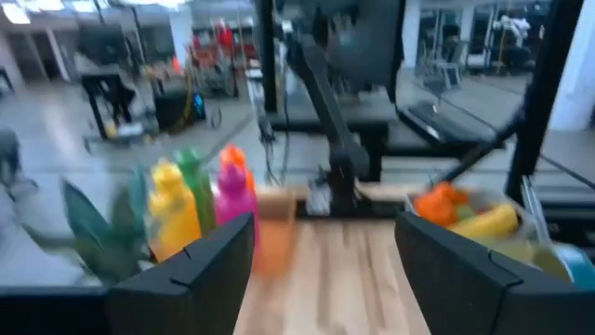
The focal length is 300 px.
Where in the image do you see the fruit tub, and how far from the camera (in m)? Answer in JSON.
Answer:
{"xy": [466, 214], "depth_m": 0.546}

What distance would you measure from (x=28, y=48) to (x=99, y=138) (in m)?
2.23

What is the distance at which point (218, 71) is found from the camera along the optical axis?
5289mm

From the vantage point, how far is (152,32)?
4416 millimetres

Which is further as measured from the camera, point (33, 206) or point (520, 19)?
point (520, 19)

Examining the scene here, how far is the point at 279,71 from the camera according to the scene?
1045 millimetres

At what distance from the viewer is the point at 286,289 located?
19.79 inches

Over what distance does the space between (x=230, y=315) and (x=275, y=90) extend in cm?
103.0

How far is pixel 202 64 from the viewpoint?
5119 millimetres

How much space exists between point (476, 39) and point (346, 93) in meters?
4.45

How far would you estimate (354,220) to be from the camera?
687 mm

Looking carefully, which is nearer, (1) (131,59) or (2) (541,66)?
(2) (541,66)

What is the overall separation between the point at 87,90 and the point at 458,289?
4.84 m

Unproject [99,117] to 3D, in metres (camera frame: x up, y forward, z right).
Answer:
(0.718, 4.055, -2.734)

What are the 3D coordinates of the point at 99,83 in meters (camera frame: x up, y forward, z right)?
(1.139, 3.894, -2.615)

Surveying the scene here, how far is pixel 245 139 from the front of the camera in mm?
4077

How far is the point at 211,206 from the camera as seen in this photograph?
0.61 meters

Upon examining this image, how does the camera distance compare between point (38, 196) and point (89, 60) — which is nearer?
point (38, 196)
